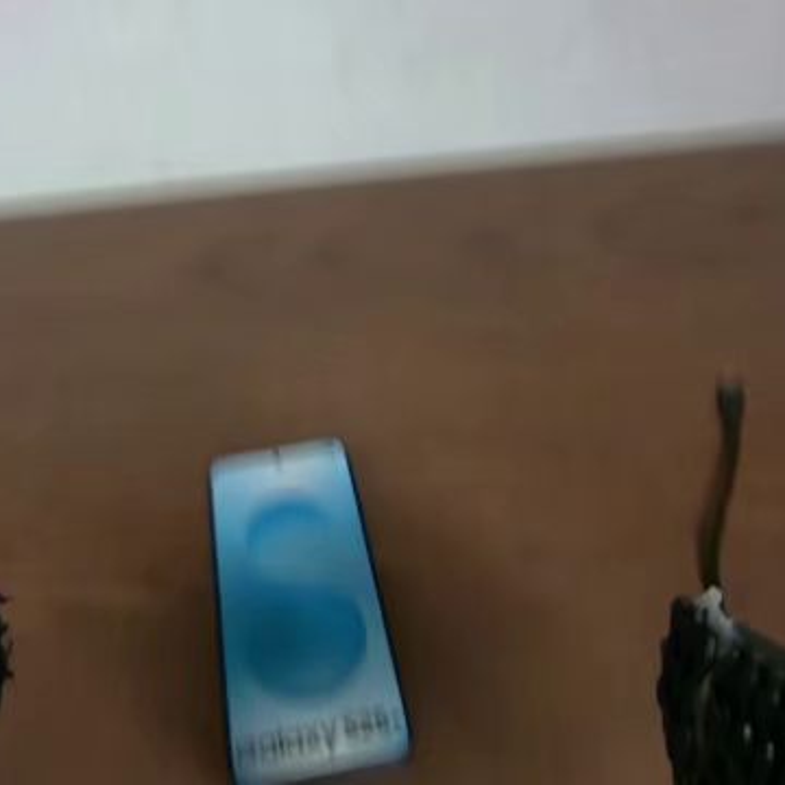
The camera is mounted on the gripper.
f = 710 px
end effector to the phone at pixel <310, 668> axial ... 0.147 m.
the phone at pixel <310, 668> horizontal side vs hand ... Left.
